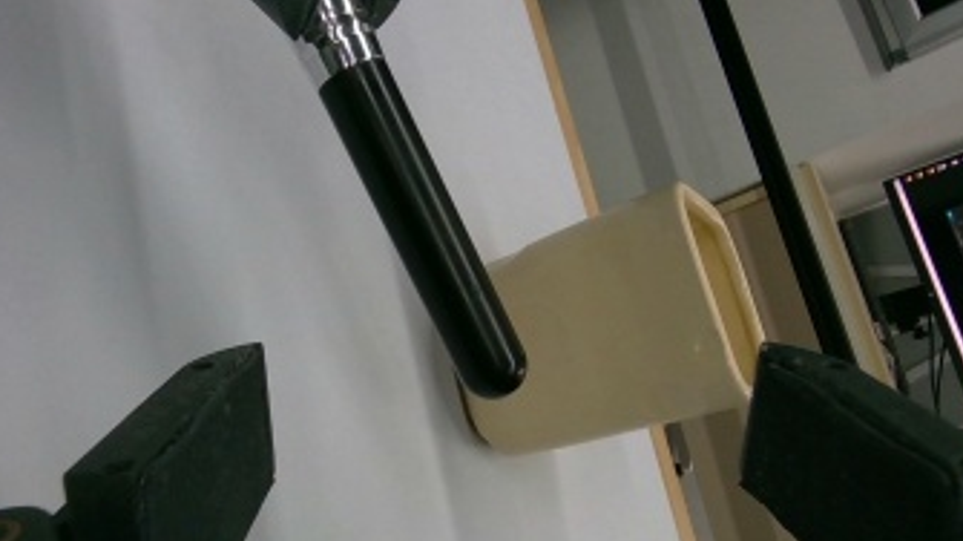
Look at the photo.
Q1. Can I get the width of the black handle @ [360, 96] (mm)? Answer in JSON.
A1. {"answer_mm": 15}

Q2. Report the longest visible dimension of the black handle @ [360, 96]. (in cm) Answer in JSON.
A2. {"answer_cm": 7.7}

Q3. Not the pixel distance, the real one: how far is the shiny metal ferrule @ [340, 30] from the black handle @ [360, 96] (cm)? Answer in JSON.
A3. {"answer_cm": 1.4}

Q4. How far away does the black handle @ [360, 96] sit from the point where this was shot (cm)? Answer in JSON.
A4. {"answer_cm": 13.2}

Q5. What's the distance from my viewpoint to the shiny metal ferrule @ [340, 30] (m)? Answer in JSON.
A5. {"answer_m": 0.131}

